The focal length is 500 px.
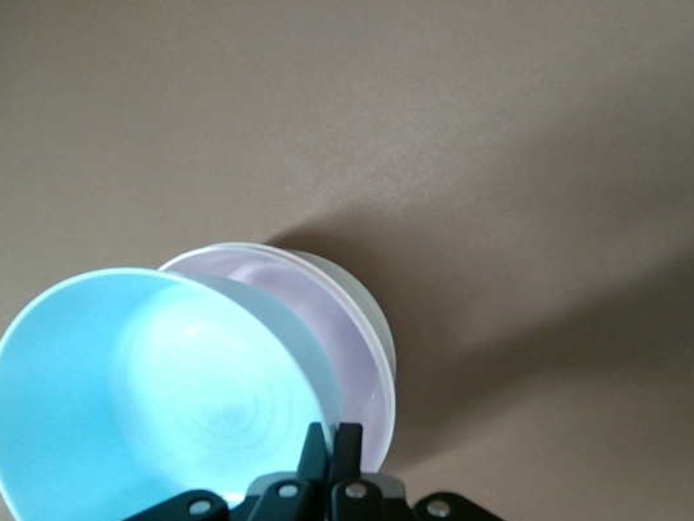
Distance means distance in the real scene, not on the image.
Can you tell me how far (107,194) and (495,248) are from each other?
0.652 ft

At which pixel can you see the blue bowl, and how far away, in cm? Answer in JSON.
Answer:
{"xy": [147, 399], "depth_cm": 19.8}

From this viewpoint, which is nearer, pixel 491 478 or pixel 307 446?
pixel 307 446

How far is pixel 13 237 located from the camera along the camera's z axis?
0.295m

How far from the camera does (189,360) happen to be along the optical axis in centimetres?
19.5

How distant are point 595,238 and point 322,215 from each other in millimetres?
115

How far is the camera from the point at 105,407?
192 mm

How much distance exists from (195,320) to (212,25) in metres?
0.136

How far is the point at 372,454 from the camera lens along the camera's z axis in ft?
0.704

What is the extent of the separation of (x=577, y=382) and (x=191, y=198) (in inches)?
7.71

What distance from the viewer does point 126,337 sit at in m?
0.192

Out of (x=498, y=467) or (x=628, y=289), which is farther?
(x=498, y=467)

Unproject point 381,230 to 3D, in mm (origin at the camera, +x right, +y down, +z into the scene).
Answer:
(15, -13, 221)

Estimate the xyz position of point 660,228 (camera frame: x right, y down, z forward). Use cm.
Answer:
(11.8, -1.2, 18.3)

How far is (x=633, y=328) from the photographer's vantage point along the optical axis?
19.1cm

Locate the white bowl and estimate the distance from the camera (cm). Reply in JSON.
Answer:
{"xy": [371, 311], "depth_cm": 21.8}

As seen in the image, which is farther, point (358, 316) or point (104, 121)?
point (104, 121)

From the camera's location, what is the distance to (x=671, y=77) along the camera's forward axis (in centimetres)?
17.5

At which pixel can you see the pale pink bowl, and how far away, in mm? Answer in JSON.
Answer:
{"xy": [333, 311], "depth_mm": 222}

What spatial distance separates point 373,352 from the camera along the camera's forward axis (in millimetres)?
211
